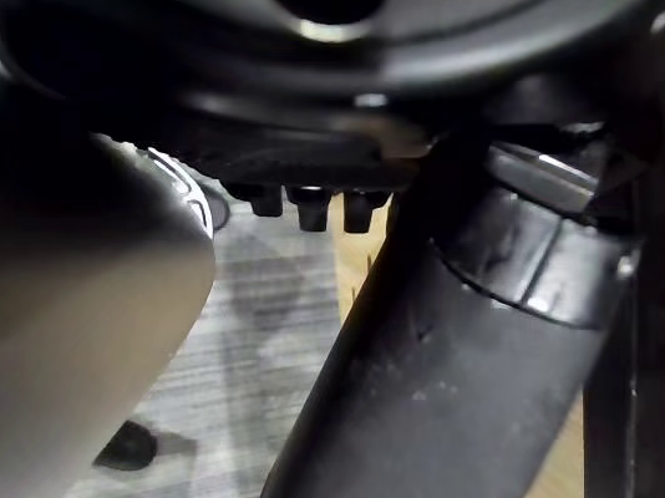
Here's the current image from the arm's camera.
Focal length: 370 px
From the camera, how far is point (37, 416), in cm? 8.0
Quick one: point (233, 249) or point (6, 202), which is farther out from the camera? point (233, 249)
Depth estimate for point (41, 275), please. [cm] 7.1
So how far away from us is point (389, 421) in this picture, in cm? 4.9
